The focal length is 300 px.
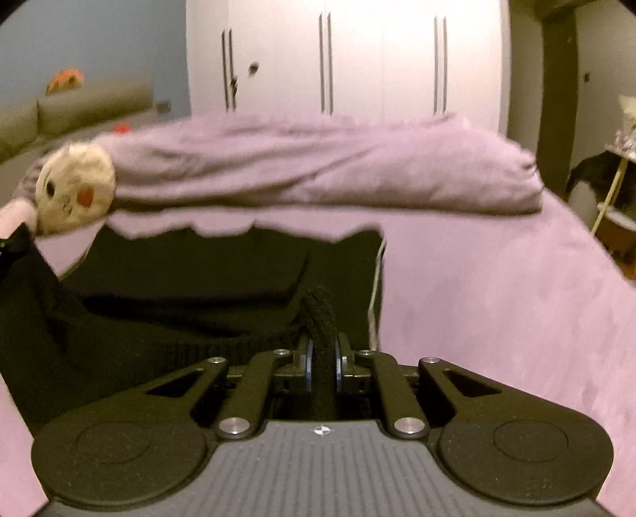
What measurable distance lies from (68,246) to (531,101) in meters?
4.184

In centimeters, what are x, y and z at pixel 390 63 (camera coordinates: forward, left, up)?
(161.1, -46.6, 138.9)

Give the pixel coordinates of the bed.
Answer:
[497,298]

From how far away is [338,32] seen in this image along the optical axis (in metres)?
1.570

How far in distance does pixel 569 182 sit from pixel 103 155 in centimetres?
273.3

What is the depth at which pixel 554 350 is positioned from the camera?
240mm

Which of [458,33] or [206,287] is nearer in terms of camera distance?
[206,287]

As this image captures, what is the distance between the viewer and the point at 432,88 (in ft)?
5.331

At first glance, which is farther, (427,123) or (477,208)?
(427,123)

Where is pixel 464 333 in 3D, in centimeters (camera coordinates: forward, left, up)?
(27.9, -14.8, -6.6)

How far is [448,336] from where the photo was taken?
278 millimetres

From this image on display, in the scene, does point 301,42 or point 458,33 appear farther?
point 301,42

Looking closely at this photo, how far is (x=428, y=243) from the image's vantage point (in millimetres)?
447

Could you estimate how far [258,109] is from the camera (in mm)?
2020

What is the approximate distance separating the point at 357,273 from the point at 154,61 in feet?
7.667

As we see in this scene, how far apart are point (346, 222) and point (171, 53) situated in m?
2.349

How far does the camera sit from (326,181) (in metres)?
0.592

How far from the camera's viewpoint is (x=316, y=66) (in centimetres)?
174.9
